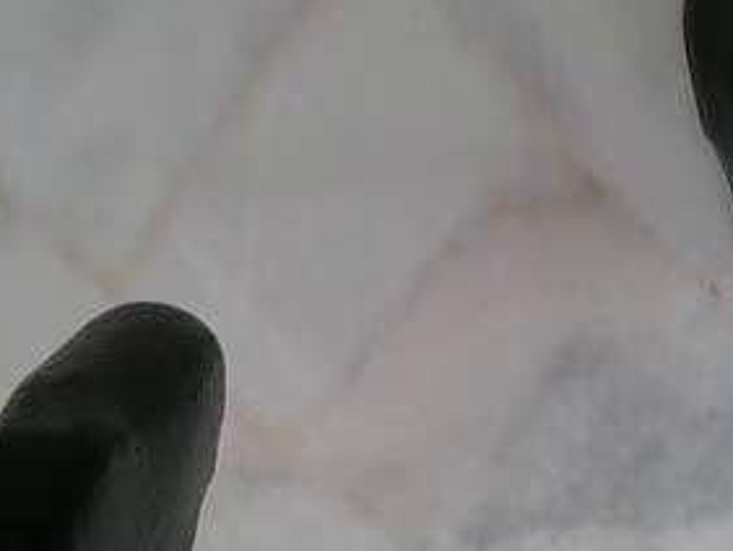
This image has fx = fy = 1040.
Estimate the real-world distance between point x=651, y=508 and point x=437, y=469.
12.9 cm
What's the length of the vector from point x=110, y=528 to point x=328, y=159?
51.9 cm
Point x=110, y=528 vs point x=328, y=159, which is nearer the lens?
point x=110, y=528
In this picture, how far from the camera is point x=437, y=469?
61.3 cm
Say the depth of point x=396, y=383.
60.6 cm
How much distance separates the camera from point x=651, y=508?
59.5 cm
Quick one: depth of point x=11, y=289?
63.4 cm
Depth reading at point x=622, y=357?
58.1 cm
